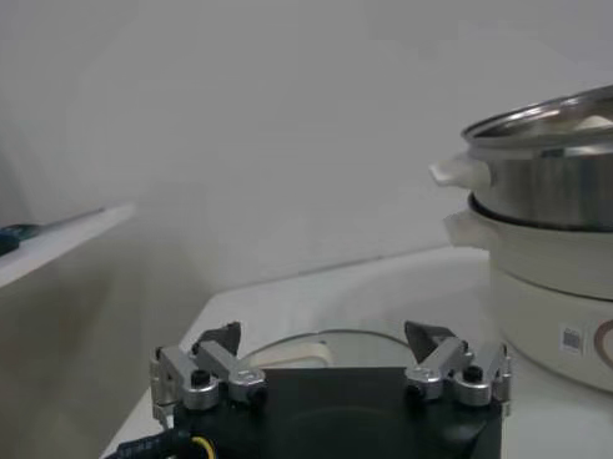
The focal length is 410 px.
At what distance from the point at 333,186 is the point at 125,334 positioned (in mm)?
527

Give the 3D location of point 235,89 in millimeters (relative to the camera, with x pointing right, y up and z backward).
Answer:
(-121, 237, -694)

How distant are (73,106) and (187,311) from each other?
0.431 metres

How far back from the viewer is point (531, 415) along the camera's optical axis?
333 millimetres

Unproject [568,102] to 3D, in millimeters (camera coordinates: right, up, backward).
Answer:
(301, 145, -471)

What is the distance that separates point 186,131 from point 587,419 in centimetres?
67.0

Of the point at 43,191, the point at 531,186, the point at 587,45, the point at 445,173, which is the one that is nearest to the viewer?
the point at 531,186

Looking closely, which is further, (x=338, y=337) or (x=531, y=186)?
(x=338, y=337)

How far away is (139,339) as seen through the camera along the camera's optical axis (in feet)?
2.751

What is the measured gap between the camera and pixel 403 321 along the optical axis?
52.3cm

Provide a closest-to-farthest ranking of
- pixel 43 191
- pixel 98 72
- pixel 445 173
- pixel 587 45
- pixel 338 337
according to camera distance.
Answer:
pixel 445 173 → pixel 338 337 → pixel 587 45 → pixel 98 72 → pixel 43 191

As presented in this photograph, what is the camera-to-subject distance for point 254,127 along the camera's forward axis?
2.325 feet

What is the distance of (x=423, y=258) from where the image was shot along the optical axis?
69.8cm

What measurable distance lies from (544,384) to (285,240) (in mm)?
484

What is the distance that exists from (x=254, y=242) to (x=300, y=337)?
0.265 m

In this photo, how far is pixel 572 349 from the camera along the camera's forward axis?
331 mm

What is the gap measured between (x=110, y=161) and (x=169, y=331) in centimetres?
35.0

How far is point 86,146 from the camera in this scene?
0.740 m

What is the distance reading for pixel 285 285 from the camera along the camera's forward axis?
0.737 metres

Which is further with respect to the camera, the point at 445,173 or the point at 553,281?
the point at 445,173

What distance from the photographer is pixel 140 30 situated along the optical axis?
0.682 meters

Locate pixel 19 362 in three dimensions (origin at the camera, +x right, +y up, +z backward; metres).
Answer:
(-0.628, -0.290, -0.878)

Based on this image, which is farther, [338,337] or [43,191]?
[43,191]
